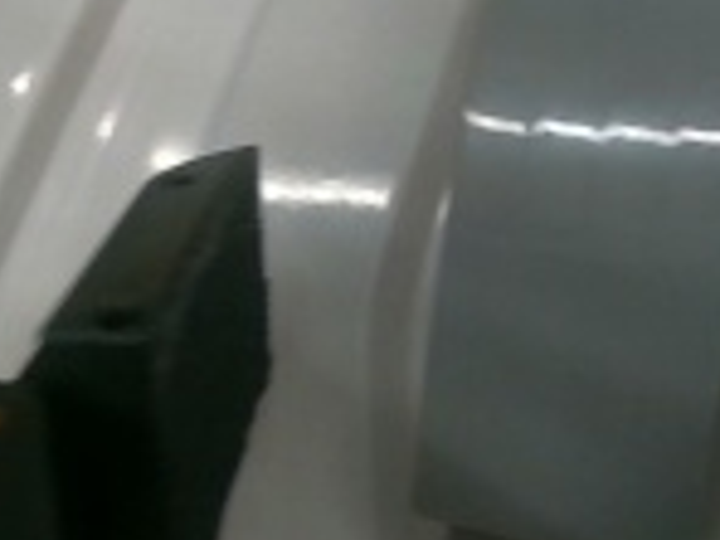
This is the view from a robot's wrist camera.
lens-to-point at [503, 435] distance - 9.0 cm
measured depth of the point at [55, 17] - 12.8 cm
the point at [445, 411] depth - 9.1 cm
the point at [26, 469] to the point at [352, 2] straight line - 8.4 cm
